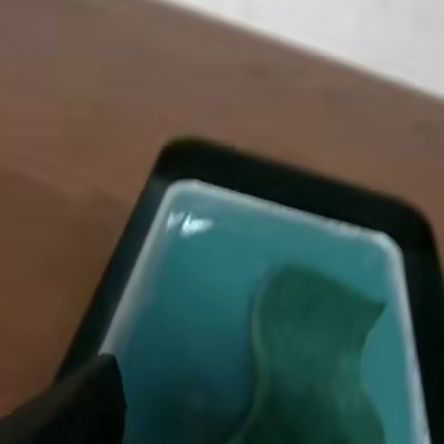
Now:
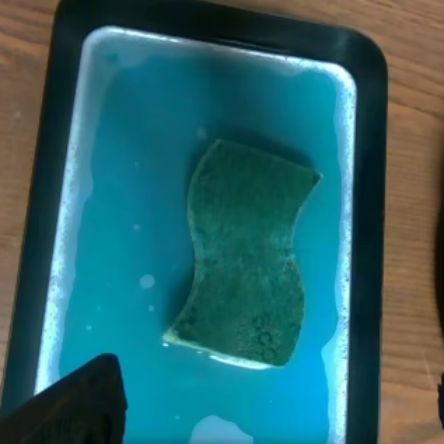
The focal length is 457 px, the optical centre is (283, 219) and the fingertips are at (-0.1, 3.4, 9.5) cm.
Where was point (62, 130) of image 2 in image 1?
[135, 246]
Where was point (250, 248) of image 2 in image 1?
[320, 365]
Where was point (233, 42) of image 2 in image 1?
[292, 209]
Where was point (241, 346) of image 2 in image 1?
out of view
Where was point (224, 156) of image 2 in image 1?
[292, 274]
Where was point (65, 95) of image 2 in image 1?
[143, 223]
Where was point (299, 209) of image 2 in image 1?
[366, 336]
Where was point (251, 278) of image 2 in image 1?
[324, 394]
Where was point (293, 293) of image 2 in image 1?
[371, 422]
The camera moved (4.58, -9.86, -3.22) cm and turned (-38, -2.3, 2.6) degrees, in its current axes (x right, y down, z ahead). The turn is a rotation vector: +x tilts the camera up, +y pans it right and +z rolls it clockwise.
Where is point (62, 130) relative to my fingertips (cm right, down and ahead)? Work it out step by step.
Same point in image 1: (135, 246)
Lens distortion: small
Without the rotation = (135, 246) rotated by (38, 2.3, -2.6) degrees = (121, -86)
Shift in y = -86 - 130 = -216 px
Pixels from centre = -86 - 219 = -305 px
Depth = (focal length × move down - pixels from centre × move ahead) / shift = (457 × (-9.86) - (-305) × (-3.22)) / (-216) = (-4506.02 - 982.1) / (-216) = -5488.12 / (-216) = 25.4 cm
Right of the camera = (x - centre x) × depth / focal length = (62 - 283) × 25.4 / 457 = -12.3 cm
Down from the camera = (y - centre y) × depth / focal length = (130 - 219) × 25.4 / 457 = -4.9 cm
From the fingertips = (right, down, depth) - fingertips = (-12.3, -4.9, 25.4) - (-0.1, 3.4, 9.5) = (-12.2, -8.3, 15.9) cm
Between the fingers? no
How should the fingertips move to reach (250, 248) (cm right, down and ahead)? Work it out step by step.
Same point in image 1: (320, 365)
Lens distortion: small
Without the rotation = (320, 365) rotated by (38, 2.3, -2.6) degrees = (340, 48)
Shift in y = 48 - 248 = -200 px
Pixels from centre = 48 - 219 = -171 px
Depth = (focal length × move down - pixels from centre × move ahead) / shift = (457 × (-9.86) - (-171) × (-3.22)) / (-200) = (-4506.02 - 550.62) / (-200) = -5056.64 / (-200) = 25.3 cm
Right of the camera = (x - centre x) × depth / focal length = (250 - 283) × 25.3 / 457 = -1.8 cm
Down from the camera = (y - centre y) × depth / focal length = (248 - 219) × 25.3 / 457 = 1.6 cm
From the fingertips = (right, down, depth) - fingertips = (-1.8, 1.6, 25.3) - (-0.1, 3.4, 9.5) = (-1.7, -1.8, 15.8) cm
Between the fingers? no
